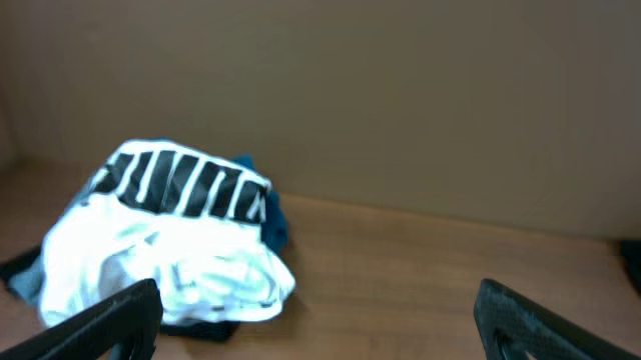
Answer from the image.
Query: How much distance separates the camera from pixel (343, 330)? Give it in mm. No need to be exact.
Result: 403 mm.
Query: How far is it from pixel (343, 330) over to pixel (70, 287)? Give it in mm. No need to be exact.
Result: 293 mm.
Query: Let me know the depth of pixel (156, 139). Give it in mm. No need to be exact.
Result: 577 mm.
Query: Please tell me the depth of pixel (171, 280) as seen from the camera. Give it in mm. No need to be exact.
Result: 314 mm.
Query: Report the depth value at pixel (317, 90). Give it in mm. No need to be exact.
Result: 519 mm.
Query: Guess how far pixel (608, 226) is from the lens. Give it in mm. No need to be exact.
Result: 655 mm.
Query: How far off is pixel (70, 287) from whoever took this picture? Give it in mm. No need to be exact.
Result: 295 mm.
Query: how far away is pixel (156, 139) from pixel (317, 90)
Give it in mm. No need to be exact.
Result: 302 mm.
